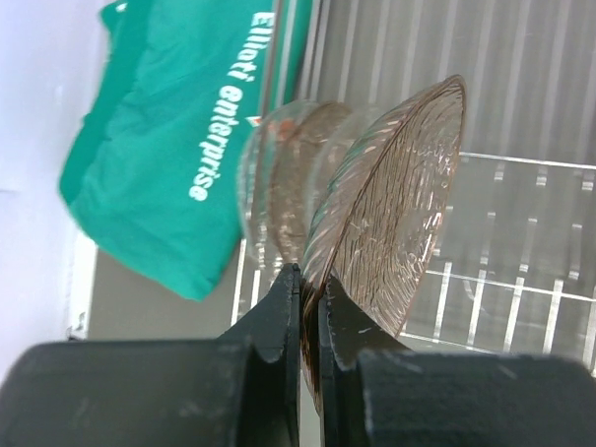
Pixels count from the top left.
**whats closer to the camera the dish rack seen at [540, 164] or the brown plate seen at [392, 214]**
The brown plate is nearer the lens.

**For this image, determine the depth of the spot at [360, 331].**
Roughly 83 millimeters from the viewpoint.

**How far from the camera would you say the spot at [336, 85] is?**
394 millimeters.

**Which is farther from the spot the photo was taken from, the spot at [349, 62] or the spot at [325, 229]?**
The spot at [349, 62] is farther.

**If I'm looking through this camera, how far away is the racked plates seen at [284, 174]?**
It's about 304 millimeters away.

